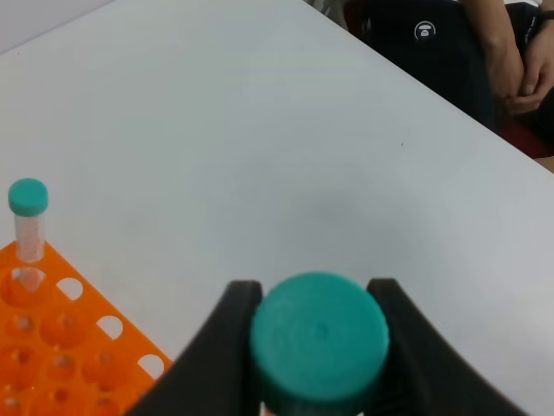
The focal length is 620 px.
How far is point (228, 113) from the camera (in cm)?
55.0
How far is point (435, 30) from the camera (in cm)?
89.7
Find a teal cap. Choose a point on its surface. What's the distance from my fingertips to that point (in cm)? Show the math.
Where the fingertips would meet: pixel (312, 323), depth: about 12.4 cm
Teal cap: pixel (318, 330), depth: about 9.5 cm
Ahead = object depth - fingertip depth = 9.5 - 12.4 = -2.9 cm
Right of the fingertips: about 0.0 cm
Down from the fingertips: about -0.6 cm
Straight-line distance = sqrt(ahead^2 + right^2 + down^2) = sqrt((-2.9)^2 + 0.0^2 + (-0.6)^2) = 3.0 cm
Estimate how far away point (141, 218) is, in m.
0.463
